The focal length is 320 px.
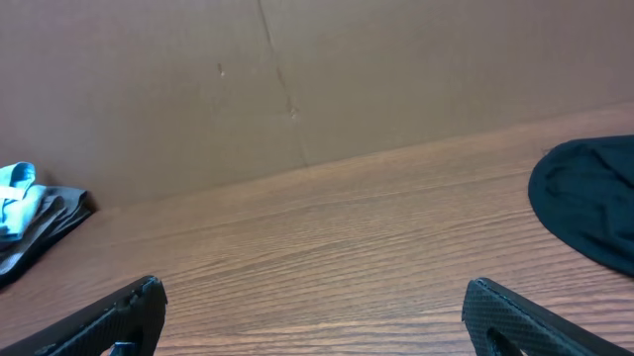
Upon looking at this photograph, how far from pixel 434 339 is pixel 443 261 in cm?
9.3

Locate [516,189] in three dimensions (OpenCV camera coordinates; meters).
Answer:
(0.260, 0.016, 0.409)

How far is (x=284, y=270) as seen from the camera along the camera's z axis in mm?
389

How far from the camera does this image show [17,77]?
60.1cm

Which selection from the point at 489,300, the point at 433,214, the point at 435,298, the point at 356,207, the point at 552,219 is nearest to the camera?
the point at 489,300

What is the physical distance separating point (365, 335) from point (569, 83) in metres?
0.543

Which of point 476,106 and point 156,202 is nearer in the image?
point 476,106

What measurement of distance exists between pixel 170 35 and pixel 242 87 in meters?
0.145

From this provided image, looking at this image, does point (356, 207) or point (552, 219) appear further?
point (356, 207)

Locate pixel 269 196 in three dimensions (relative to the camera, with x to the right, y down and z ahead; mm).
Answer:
(-79, 35, 576)

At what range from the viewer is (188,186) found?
68.4 cm

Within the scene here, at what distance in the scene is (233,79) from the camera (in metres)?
0.574

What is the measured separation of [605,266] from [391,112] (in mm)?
375

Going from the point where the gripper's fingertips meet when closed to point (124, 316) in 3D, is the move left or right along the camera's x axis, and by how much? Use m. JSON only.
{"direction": "left", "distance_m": 0.045}

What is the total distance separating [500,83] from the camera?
0.540m

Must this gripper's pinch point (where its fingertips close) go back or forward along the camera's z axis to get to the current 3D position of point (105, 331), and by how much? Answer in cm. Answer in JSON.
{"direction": "back", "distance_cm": 2.6}

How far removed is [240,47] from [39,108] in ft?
1.416

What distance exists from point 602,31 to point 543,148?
0.691 feet

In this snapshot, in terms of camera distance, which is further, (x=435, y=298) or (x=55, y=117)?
(x=55, y=117)

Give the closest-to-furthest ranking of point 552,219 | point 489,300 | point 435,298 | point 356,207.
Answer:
point 489,300
point 435,298
point 552,219
point 356,207

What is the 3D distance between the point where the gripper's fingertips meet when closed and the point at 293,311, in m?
0.257

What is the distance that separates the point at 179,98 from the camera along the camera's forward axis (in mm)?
597

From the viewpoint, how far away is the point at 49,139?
0.659 metres

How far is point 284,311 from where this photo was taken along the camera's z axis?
331 millimetres

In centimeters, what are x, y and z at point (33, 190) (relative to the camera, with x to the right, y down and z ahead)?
(-54.9, 2.7, 62.1)

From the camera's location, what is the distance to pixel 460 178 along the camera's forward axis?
1.533 feet

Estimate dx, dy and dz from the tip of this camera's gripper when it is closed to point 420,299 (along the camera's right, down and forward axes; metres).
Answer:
(0.101, 0.081, 0.206)
